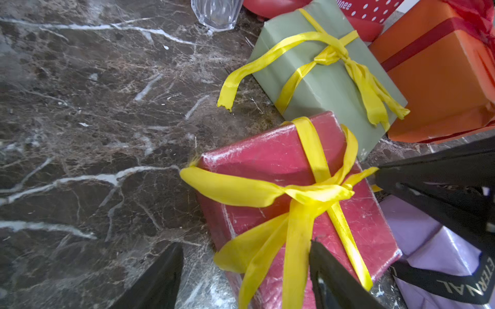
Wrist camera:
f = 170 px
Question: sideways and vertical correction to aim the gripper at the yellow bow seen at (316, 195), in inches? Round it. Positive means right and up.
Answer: [2, 1]

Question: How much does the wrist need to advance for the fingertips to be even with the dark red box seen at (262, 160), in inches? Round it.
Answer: 2

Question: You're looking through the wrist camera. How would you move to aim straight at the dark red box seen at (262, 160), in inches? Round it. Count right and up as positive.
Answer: [0, 1]

